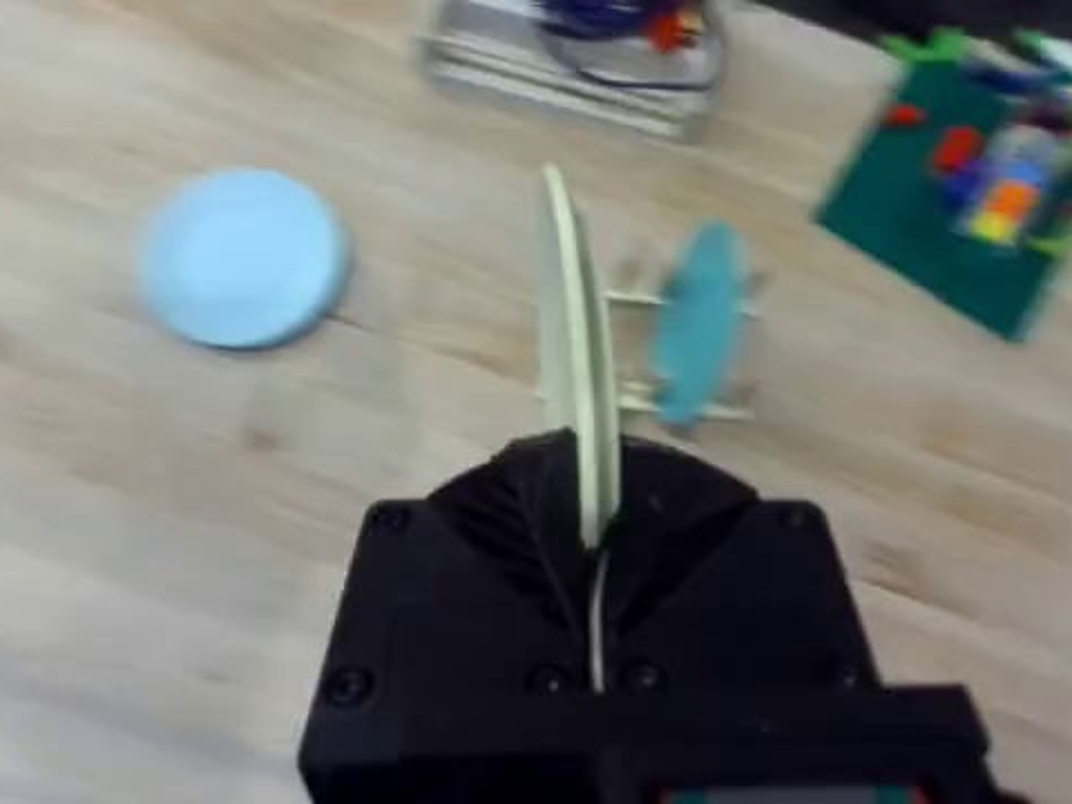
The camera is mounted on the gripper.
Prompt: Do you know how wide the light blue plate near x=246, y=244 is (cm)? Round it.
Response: About 12 cm

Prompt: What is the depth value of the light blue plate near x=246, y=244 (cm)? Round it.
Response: About 49 cm

